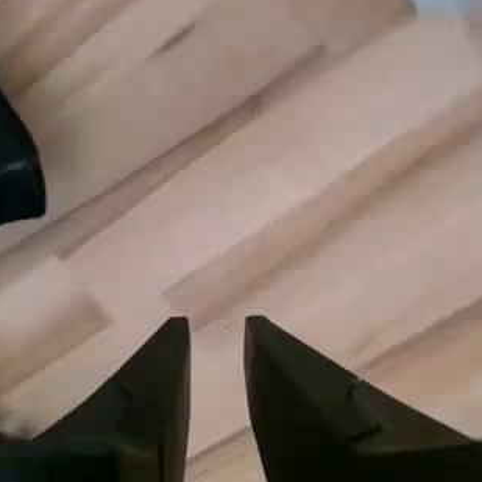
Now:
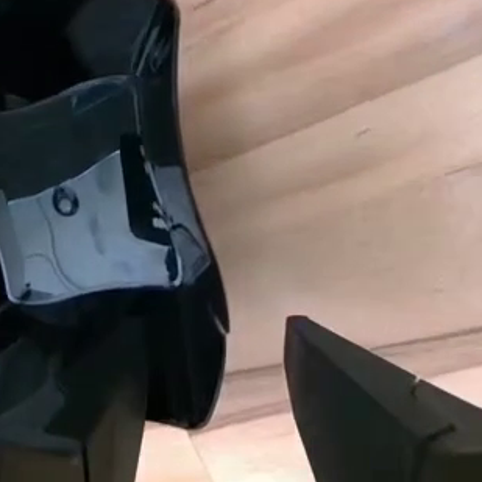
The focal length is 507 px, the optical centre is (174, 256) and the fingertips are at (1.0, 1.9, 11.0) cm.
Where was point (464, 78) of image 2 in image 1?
[130, 15]
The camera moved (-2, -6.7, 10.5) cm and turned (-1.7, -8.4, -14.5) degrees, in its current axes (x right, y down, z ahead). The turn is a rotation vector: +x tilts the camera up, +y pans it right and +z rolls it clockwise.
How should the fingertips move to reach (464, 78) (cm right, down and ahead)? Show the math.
Match in image 1: (130, 15)
Lens distortion: small
Without the rotation = (130, 15) rotated by (1.7, 8.4, 14.5) degrees = (269, 1)
Shift in x = 269 − 464 = -195 px
Pixels from centre = 269 − 174 = 95 px
Depth = (focal length × move right − pixels from centre × move ahead) ÷ shift = (507 × (-2) − 95 × 10.5) ÷ (-195) = (-1014 − 997.5) ÷ (-195) = -2011.5 ÷ (-195) = 10.3 cm
Right of the camera = (x − centre x) × depth ÷ focal length = (464 − 174) × 10.3 ÷ 507 = 5.9 cm
Down from the camera = (y − centre y) × depth ÷ focal length = (78 − 256) × 10.3 ÷ 507 = -3.6 cm
From the fingertips = (right, down, depth) − fingertips = (5.9, -3.6, 10.3) − (1.0, 1.9, 11.0) = (4.9, -5.5, -0.7) cm
Between the fingers? no
